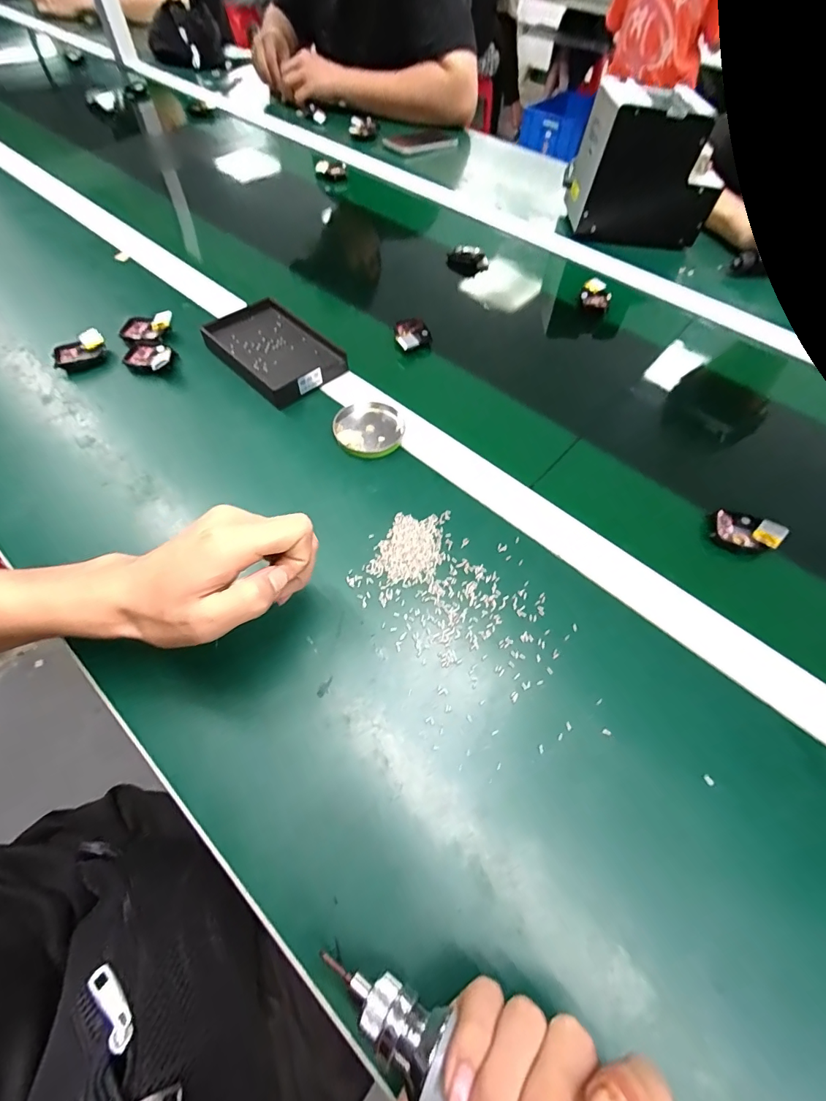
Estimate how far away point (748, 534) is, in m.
0.35
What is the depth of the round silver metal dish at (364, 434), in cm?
40.5
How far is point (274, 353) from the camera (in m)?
0.44
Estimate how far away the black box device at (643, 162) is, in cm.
61.3
